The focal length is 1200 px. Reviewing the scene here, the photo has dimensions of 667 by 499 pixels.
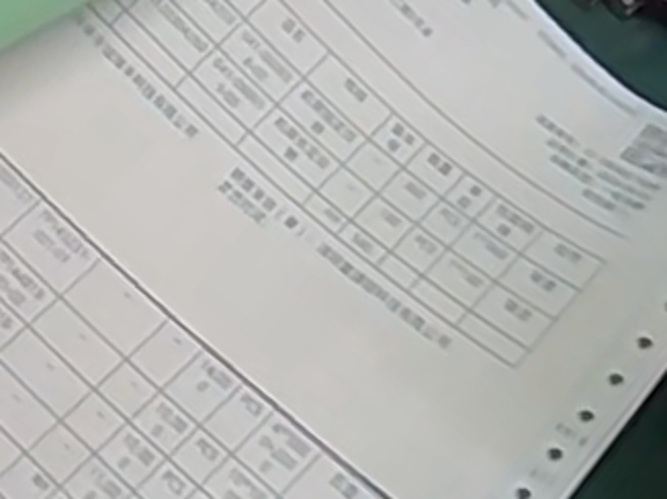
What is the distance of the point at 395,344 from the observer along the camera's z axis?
1.015ft

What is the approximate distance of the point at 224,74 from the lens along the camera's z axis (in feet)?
1.093

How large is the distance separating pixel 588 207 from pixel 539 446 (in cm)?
7.3

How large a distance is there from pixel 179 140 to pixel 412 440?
10.3 centimetres

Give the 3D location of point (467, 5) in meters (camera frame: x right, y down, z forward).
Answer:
(0.039, -0.071, 0.345)

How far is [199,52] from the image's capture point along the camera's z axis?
1.092 feet

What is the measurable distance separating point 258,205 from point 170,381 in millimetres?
54

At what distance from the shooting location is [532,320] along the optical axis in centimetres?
31.1

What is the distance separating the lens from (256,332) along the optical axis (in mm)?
311

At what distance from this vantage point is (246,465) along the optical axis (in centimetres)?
29.3

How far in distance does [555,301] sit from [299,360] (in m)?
0.067

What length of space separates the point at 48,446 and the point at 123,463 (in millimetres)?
19

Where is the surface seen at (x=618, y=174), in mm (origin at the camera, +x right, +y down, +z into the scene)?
(79, -21, 334)

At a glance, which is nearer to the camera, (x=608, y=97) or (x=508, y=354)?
(x=508, y=354)

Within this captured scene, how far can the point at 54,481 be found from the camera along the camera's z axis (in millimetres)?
291

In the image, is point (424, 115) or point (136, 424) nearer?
point (136, 424)

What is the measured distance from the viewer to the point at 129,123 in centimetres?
32.7

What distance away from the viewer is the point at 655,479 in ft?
0.942

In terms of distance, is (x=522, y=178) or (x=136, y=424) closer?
(x=136, y=424)

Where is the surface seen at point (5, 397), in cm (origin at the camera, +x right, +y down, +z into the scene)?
(-8.2, 3.7, 30.0)

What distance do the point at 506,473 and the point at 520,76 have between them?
11.8 cm
